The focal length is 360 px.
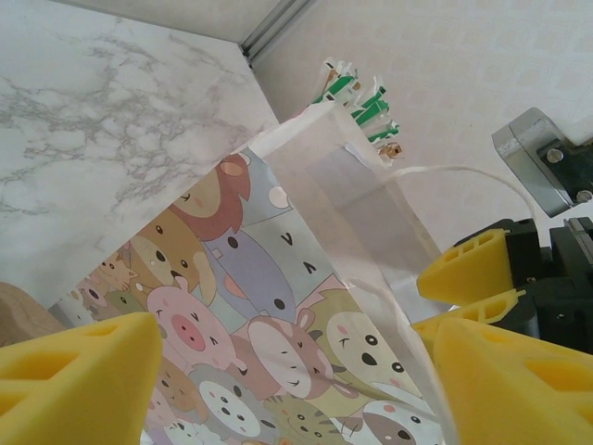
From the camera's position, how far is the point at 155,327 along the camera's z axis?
9.3 centimetres

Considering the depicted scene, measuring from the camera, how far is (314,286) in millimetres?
155

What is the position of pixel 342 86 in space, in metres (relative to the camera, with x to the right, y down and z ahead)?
(0.053, -0.152, 0.411)

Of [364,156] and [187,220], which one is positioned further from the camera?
[364,156]

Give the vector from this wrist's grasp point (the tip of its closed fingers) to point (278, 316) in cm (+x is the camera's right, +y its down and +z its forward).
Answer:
(-0.9, 1.6, 7.6)

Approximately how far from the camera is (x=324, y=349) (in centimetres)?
16.9

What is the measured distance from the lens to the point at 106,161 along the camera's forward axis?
1.303 ft

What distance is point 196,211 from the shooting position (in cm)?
16.6

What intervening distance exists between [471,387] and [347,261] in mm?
208

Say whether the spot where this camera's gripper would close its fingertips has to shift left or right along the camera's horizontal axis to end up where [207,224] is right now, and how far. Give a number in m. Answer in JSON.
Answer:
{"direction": "left", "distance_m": 0.041}

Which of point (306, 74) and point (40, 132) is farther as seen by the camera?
point (306, 74)

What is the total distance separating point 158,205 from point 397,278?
0.29m

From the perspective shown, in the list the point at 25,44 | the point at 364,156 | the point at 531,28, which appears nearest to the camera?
the point at 364,156

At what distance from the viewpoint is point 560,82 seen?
0.52 metres

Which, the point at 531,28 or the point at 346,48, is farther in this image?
the point at 346,48

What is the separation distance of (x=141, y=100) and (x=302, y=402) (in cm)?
42.6

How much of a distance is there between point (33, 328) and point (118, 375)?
22.3 centimetres

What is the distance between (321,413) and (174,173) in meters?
0.35

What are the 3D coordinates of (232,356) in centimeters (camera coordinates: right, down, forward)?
(-3.5, 7.6, 20.2)

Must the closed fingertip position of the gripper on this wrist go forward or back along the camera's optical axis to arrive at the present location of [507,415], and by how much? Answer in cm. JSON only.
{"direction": "back", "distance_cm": 3.1}

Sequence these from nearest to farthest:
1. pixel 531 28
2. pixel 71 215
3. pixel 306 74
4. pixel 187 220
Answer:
pixel 187 220 < pixel 71 215 < pixel 531 28 < pixel 306 74

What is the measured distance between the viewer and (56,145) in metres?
0.36

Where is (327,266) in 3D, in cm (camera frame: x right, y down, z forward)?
(1.3, 1.8, 14.8)

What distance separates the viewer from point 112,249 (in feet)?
1.19

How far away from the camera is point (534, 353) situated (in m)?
0.07

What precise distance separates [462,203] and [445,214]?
0.117 ft

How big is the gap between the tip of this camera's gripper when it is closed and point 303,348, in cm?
8.5
